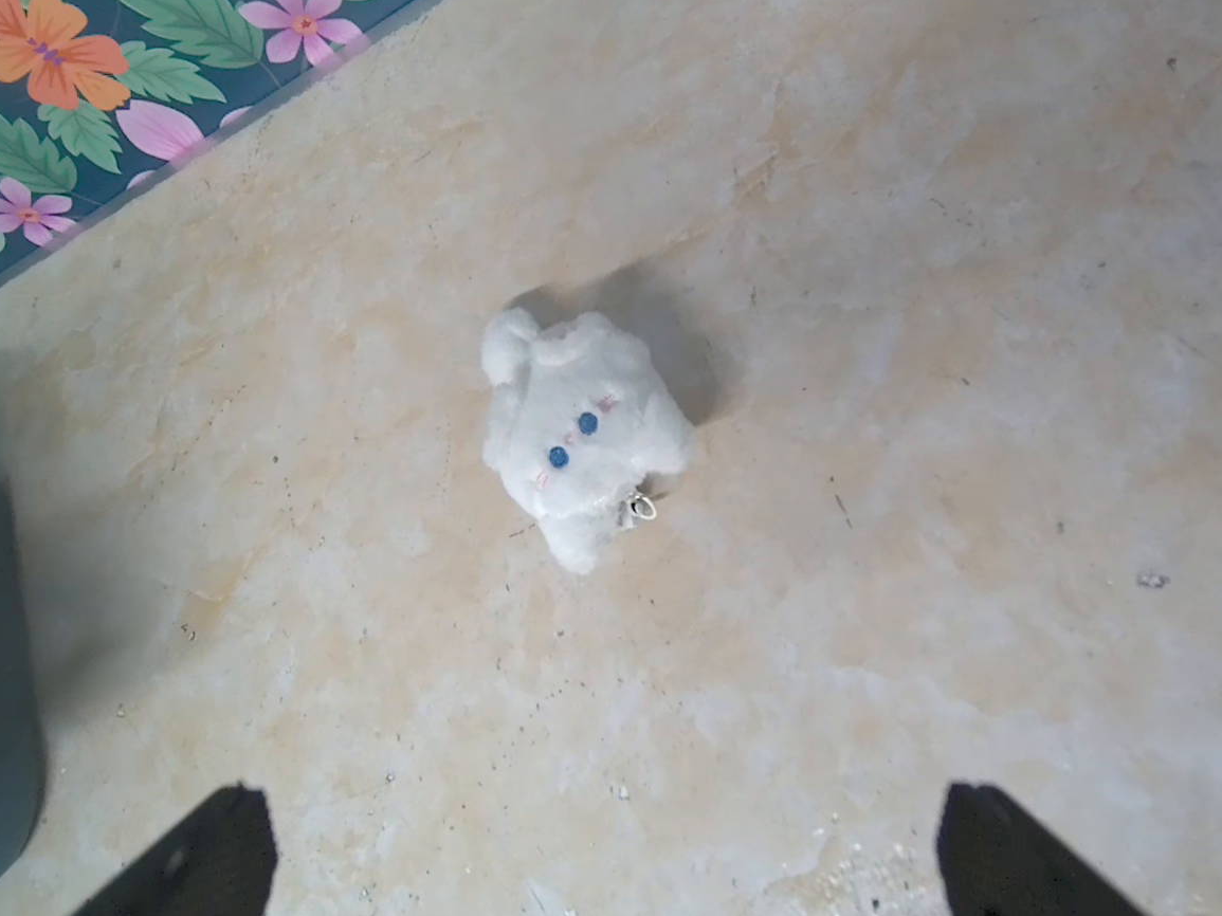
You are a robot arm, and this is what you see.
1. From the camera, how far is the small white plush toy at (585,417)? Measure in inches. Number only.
9.6
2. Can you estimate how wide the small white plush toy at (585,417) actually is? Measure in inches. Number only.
2.6
